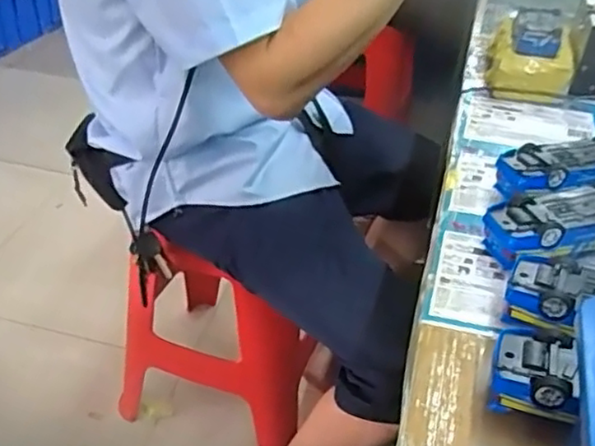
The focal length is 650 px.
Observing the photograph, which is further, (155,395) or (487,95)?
(155,395)

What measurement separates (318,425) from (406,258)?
0.42m

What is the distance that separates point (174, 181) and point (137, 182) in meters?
0.06

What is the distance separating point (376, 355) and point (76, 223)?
1.24m

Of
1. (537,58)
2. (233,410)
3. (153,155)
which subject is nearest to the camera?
(537,58)

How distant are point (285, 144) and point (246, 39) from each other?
0.898ft

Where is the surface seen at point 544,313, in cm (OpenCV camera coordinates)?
(16.2, 6.1, 42.1)

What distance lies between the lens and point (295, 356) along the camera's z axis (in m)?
1.13

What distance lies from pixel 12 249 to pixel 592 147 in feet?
5.17

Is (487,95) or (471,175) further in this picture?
(487,95)

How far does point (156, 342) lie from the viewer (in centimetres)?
110.9

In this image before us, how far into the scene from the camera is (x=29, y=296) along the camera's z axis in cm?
170.9

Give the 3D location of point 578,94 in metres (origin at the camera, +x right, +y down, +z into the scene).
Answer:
(0.315, -0.139, 0.748)

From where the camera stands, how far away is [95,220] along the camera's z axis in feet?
5.79

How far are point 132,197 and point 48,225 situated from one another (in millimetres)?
999

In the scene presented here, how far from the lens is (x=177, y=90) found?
2.609ft

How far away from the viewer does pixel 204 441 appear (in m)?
1.20

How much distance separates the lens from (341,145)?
1088 mm

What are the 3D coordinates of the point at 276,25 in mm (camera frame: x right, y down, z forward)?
(-21, -187, 656)

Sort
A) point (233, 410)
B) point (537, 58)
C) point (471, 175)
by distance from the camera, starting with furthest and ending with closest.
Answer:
1. point (233, 410)
2. point (537, 58)
3. point (471, 175)

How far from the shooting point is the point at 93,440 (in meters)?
1.24

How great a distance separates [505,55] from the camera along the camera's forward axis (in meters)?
0.76

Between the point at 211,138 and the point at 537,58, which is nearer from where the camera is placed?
the point at 537,58
